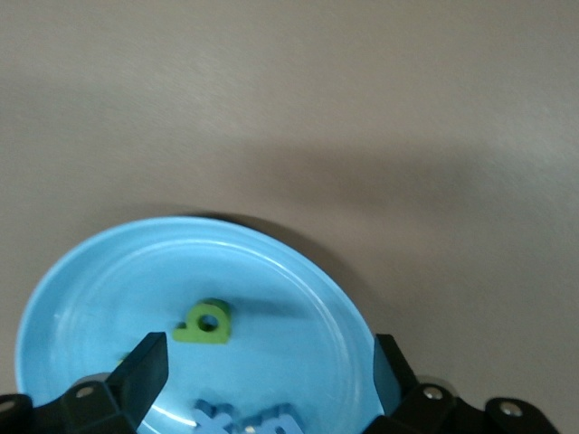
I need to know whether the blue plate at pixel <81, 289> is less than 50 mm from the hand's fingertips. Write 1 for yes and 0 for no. 0
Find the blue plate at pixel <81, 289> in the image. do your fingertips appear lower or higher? Lower.
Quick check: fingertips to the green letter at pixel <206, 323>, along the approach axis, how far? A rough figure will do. 35 mm.
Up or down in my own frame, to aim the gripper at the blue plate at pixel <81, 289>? Up.
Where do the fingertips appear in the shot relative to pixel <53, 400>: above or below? Above.
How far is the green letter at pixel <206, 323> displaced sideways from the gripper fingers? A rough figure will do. Left by 39 mm.
